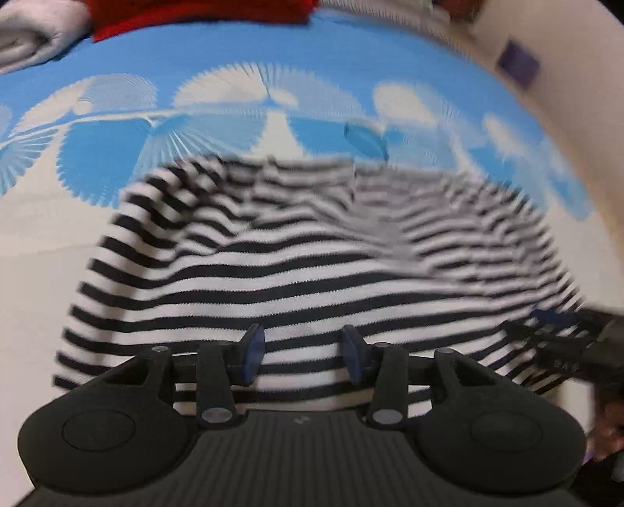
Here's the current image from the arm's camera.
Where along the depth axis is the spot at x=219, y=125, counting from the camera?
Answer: Looks like 29.1cm.
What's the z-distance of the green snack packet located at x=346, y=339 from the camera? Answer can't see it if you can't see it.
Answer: can't see it
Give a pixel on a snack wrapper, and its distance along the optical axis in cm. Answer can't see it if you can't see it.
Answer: can't see it
